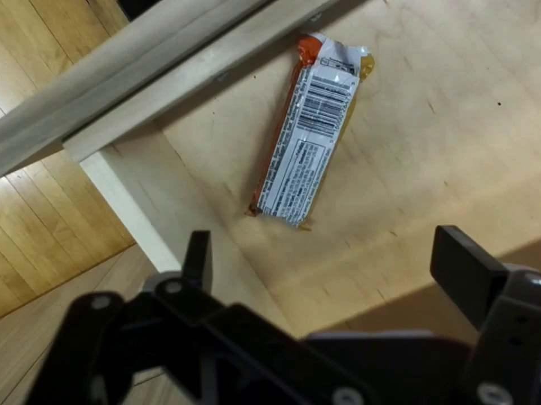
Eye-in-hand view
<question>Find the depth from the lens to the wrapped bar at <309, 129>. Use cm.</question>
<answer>25.4 centimeters</answer>
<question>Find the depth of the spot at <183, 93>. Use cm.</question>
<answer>18.0 centimeters</answer>
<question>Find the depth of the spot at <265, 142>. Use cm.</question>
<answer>28.1 centimeters</answer>
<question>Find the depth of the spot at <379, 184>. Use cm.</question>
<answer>28.7 centimeters</answer>
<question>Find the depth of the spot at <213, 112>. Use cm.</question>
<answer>27.6 centimeters</answer>
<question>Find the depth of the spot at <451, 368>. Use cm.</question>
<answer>9.0 centimeters</answer>
